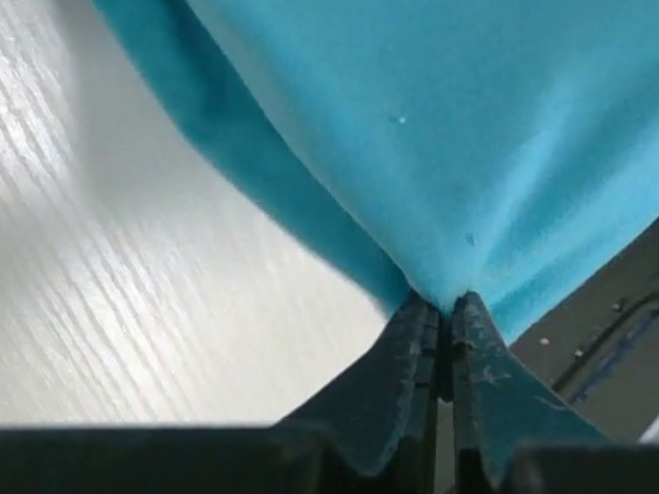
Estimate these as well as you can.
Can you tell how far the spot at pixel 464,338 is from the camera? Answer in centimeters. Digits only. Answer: 11.1
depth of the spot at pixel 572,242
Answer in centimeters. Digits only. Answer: 15.9
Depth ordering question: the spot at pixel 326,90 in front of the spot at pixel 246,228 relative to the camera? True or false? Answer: True
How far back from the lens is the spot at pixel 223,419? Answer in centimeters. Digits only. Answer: 24.6
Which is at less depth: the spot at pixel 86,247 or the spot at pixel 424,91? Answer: spot at pixel 424,91
